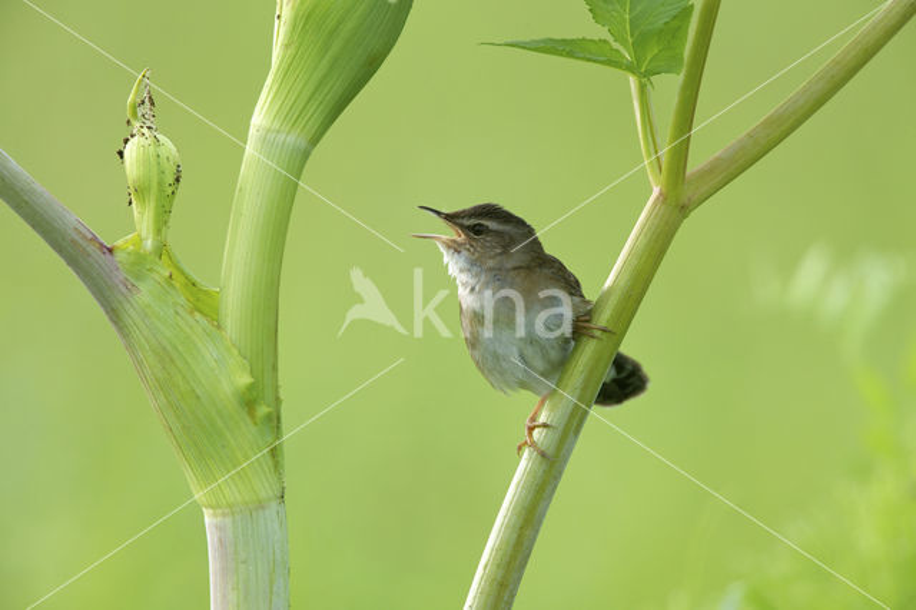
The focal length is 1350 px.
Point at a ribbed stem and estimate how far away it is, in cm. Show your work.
Pixel: (259, 251)
Opposite edges: (268, 128), (279, 468)
Apparent size = √((279 - 268)² + (468 - 128)²) = 340 px
Physical size ≈ 14.6 cm
Distance from the camera = focal length · physical size / apparent size = 1350 · 14.6 / 340 = 58.0 cm
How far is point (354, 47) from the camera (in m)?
0.600
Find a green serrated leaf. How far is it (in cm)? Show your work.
Pixel: (576, 50)
Opposite edges: (487, 43), (631, 63)
Apparent size = √((631 - 487)² + (63 - 43)²) = 145 px
Physical size ≈ 6.4 cm
Distance from the camera = focal length · physical size / apparent size = 1350 · 6.4 / 145 = 59.6 cm
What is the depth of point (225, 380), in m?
0.571
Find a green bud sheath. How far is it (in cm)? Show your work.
Pixel: (149, 171)
Opposite edges: (142, 73), (158, 257)
Apparent size = √((158 - 142)² + (257 - 73)²) = 185 px
Physical size ≈ 8.0 cm
Distance from the camera = focal length · physical size / apparent size = 1350 · 8.0 / 185 = 58.4 cm
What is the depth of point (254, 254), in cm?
57.2
